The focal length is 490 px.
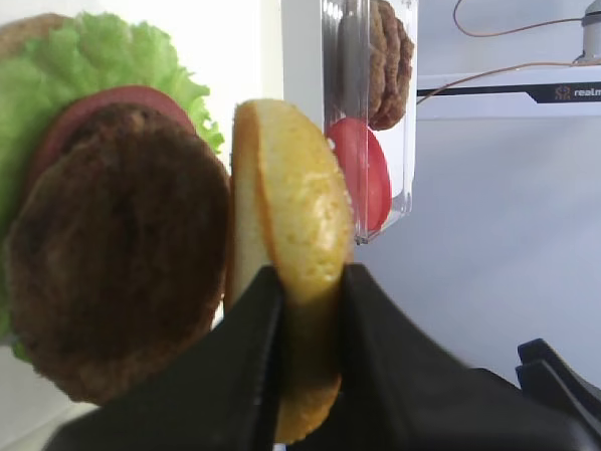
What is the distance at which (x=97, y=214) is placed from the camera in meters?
0.126

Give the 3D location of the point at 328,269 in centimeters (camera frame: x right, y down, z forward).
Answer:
(0.6, 0.9, 10.6)

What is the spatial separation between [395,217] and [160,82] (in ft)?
0.915

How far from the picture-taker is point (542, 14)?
1136 mm

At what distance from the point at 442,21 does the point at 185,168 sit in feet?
4.062

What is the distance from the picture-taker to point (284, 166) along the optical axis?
110 mm

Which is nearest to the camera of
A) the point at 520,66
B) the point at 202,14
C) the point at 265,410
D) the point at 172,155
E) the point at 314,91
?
the point at 265,410

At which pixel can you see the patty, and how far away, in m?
[120, 259], 0.135 m

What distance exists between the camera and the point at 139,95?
14.8cm

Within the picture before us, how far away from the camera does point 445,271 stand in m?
1.527

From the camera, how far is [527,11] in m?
1.146

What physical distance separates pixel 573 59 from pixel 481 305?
74.2 cm

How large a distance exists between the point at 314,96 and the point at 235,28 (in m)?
0.068

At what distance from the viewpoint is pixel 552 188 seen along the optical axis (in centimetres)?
132.7

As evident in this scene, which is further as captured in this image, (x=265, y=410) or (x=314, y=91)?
(x=314, y=91)

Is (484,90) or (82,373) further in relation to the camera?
(484,90)

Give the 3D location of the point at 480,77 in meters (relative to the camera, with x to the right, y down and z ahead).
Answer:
(0.402, -0.329, 1.085)

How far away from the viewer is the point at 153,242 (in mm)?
146
